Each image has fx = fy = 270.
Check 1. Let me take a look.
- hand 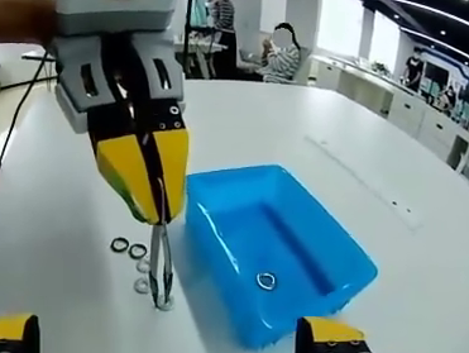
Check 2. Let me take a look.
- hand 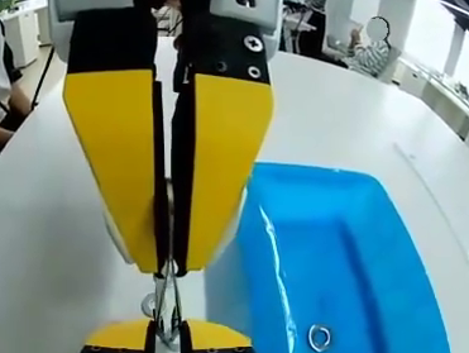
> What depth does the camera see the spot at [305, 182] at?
The depth is 20 centimetres.
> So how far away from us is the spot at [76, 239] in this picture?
I'd estimate 16 centimetres.
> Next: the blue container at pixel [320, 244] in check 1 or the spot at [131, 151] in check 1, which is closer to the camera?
I'd say the spot at [131, 151] in check 1.
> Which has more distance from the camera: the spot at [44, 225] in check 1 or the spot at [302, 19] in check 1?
That would be the spot at [302, 19] in check 1.
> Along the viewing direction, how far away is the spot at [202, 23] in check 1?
Close to 173 centimetres.
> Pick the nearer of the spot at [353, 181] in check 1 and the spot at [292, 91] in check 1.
The spot at [353, 181] in check 1 sits closer.
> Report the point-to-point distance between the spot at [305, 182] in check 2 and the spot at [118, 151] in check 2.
16 centimetres or so.
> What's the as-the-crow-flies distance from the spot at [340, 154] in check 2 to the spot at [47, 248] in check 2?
Approximately 33 centimetres.
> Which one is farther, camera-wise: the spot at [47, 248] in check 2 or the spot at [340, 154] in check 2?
The spot at [340, 154] in check 2.
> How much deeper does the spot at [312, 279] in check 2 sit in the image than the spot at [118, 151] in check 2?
It's 13 centimetres deeper.
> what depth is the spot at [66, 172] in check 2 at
The camera is 21 centimetres from the spot at [66, 172] in check 2.
